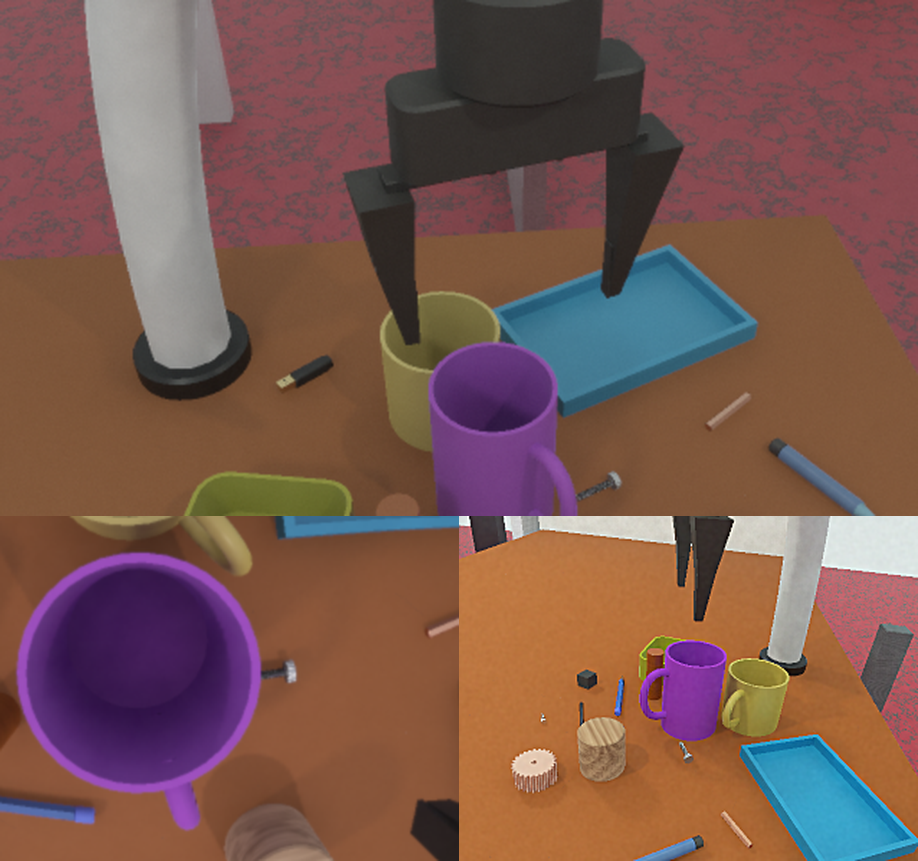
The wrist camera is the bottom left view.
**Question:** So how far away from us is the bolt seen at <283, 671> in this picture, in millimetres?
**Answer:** ~285 millimetres

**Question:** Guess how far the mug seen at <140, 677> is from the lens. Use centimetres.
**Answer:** ~27.7 centimetres

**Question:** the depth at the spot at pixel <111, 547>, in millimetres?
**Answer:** ~264 millimetres

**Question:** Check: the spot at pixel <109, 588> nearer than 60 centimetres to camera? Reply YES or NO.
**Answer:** YES

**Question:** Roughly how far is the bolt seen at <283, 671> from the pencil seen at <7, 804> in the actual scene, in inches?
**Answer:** ~6.5 inches

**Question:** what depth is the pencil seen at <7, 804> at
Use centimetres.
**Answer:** ~27.4 centimetres

